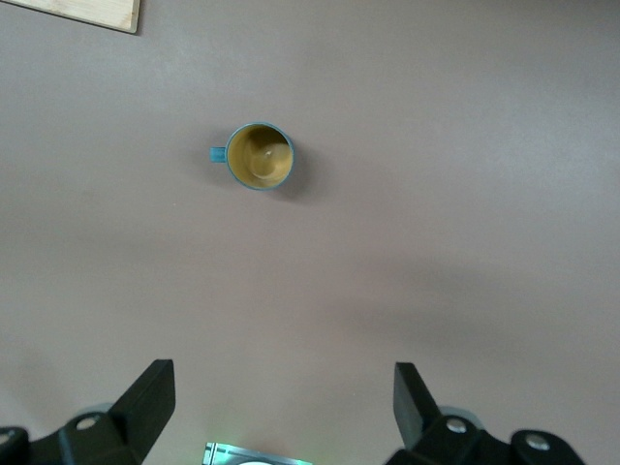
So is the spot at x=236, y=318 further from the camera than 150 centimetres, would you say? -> nope
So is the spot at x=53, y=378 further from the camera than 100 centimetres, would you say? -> nope
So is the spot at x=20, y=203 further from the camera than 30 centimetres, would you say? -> yep
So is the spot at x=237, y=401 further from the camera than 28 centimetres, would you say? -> yep
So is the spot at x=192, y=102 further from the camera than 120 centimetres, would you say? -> nope
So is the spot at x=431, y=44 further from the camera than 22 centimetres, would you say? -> yep
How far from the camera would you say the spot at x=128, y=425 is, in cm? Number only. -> 11.4
